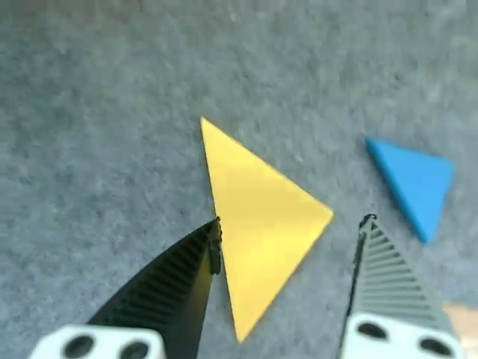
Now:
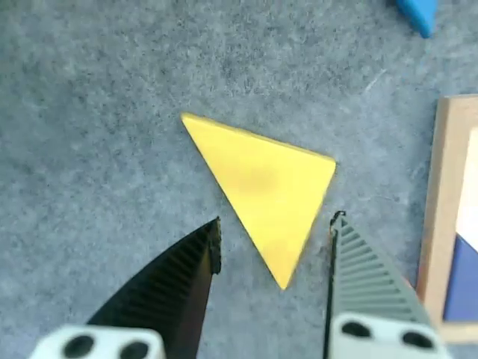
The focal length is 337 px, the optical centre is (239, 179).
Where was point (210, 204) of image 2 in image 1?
hidden
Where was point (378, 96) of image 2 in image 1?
hidden
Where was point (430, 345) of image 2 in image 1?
on the gripper
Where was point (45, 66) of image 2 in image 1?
[77, 178]
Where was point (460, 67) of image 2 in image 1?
[448, 271]
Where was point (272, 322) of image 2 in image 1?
out of view
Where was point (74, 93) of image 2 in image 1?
[94, 207]
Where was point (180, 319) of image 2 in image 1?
on the gripper
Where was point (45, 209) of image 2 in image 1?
[23, 308]
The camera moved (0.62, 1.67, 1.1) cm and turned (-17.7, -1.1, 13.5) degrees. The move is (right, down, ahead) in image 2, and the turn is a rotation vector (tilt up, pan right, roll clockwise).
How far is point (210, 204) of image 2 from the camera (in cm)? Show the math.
Match in image 1: hidden, so can't triangulate
Depth by eye ~ 16.1 cm
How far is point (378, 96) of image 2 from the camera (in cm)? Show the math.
Match in image 1: hidden, so can't triangulate
Depth by eye ~ 14.1 cm
